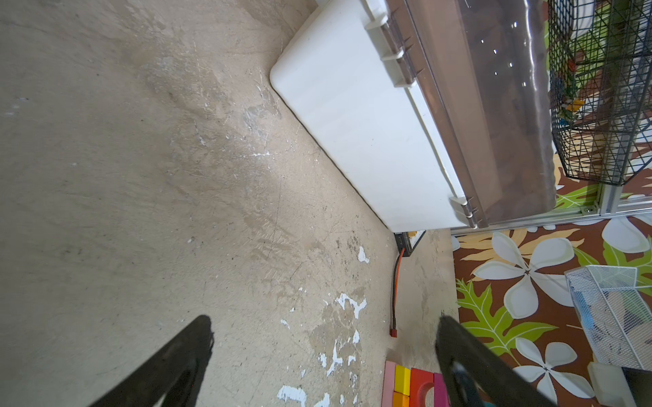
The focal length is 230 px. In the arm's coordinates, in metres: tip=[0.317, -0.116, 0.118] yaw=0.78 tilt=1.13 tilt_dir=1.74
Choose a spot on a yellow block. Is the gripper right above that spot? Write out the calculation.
Yellow block: pixel (401, 378)
Spot straight below the gripper: (202, 318)
Error right in the picture ≈ 0.261 m
Error up in the picture ≈ -0.082 m
Picture right, in the arm's axes = (cos(yaw), sin(yaw)) = (cos(0.78), sin(0.78)) = (0.711, 0.703)
Picture up, in the arm's axes = (-sin(yaw), cos(yaw)) = (-0.703, 0.711)
Move = error right · picture right + error up · picture up = 0.261 · (0.711, 0.703) + (-0.082) · (-0.703, 0.711) = (0.243, 0.125) m
Goal = tip + move = (0.317, -0.116) + (0.243, 0.125) = (0.560, 0.009) m
Length of the move = √(0.243² + 0.125²) = 0.273 m
Lined up (within 0.02 m)? 0.273 ≥ 0.02, so no
